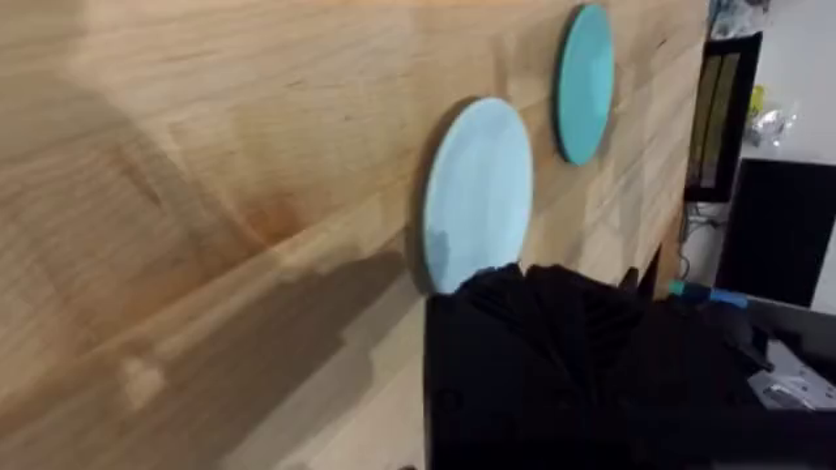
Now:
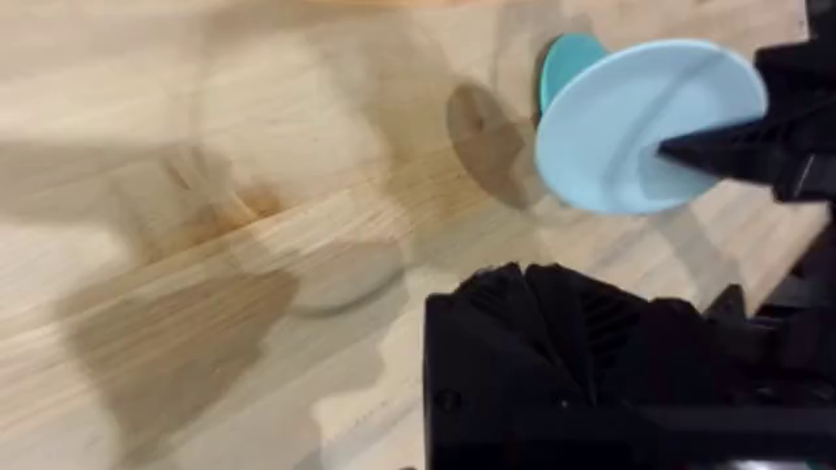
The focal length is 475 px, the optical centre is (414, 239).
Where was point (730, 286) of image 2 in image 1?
[634, 268]
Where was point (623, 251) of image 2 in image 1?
[583, 244]
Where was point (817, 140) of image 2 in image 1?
out of view
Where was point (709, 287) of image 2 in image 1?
[623, 271]
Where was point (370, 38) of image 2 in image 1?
out of view
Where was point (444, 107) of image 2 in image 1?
[482, 79]
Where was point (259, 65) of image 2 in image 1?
out of view
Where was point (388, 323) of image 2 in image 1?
[400, 364]
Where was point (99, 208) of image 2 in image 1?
out of view
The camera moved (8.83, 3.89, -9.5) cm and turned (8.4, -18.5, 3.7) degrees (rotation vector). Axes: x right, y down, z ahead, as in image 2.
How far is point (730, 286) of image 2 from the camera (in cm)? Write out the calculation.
Match in image 1: (634, 268)
Lens distortion: small
With the camera's turn undone = (634, 268) rotated by (-8.4, 18.5, -3.7) degrees = (875, 332)
Disparity in x = 875 − 730 = 145 px
Pixels from centre = 875 − 414 = 461 px
Depth = (focal length × move right − pixels from centre × move ahead) ÷ disparity = (475 × 8.83 − 461 × (-9.5)) ÷ 145 = (4194.25 − (-4379.5)) ÷ 145 = 8573.75 ÷ 145 = 59.1 cm
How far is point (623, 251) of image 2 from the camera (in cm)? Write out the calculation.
Match in image 1: (583, 244)
Lens distortion: small
With the camera's turn undone = (583, 244) rotated by (-8.4, 18.5, -3.7) degrees = (793, 304)
Disparity in x = 793 − 623 = 170 px
Pixels from centre = 793 − 414 = 379 px
Depth = (focal length × move right − pixels from centre × move ahead) ÷ disparity = (475 × 8.83 − 379 × (-9.5)) ÷ 170 = (4194.25 − (-3600.5)) ÷ 170 = 7794.75 ÷ 170 = 45.9 cm
